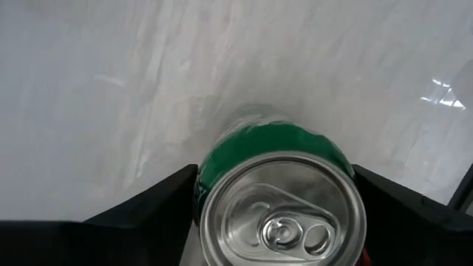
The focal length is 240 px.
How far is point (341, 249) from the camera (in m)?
0.077
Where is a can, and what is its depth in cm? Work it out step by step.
Pixel: (279, 209)
Opposite edges: (196, 185), (354, 185)
Size in pixels = 354 - 196 = 158 px
Physical size: about 5.2 cm
Distance from the camera = focal length * physical size / size in pixels = 240 * 5.2 / 158 = 7.9 cm
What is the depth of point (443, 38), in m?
0.171
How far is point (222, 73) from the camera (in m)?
0.178
